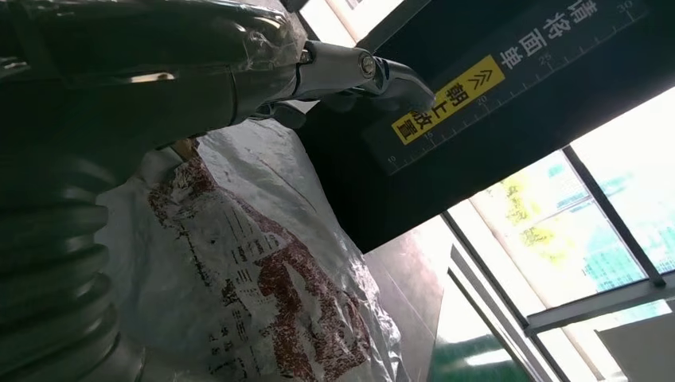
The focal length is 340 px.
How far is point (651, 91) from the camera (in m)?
0.201
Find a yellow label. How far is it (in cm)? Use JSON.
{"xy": [484, 76], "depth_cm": 23.1}
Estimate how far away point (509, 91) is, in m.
0.228
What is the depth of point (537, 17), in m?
0.210
